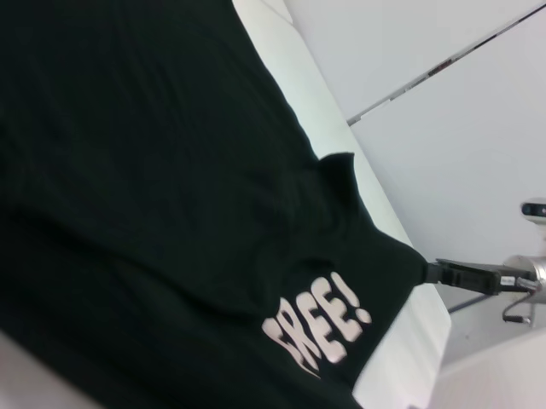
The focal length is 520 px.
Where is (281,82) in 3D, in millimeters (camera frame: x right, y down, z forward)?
(19, -165, 683)

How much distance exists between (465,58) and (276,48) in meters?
0.333

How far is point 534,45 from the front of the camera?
0.824 metres

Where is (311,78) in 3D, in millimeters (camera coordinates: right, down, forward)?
(74, -215, 868)

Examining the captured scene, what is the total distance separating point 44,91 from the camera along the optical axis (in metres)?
0.262

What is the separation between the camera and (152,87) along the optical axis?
34.9cm

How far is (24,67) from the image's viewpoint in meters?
0.257

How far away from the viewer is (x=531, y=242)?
860 mm

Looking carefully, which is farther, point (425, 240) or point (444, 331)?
point (425, 240)

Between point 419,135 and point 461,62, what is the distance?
13.5 cm

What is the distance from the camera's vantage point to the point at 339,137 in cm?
82.8

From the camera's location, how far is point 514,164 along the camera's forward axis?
0.854 meters

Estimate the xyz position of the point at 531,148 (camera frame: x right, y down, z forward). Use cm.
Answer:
(42.3, -9.5, 84.2)

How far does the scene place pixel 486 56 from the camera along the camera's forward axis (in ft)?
2.795

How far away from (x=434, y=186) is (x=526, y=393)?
417 mm

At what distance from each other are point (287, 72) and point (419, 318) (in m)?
0.380

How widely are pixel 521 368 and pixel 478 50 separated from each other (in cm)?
56.5

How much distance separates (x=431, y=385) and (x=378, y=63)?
566mm

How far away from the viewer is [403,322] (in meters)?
0.605
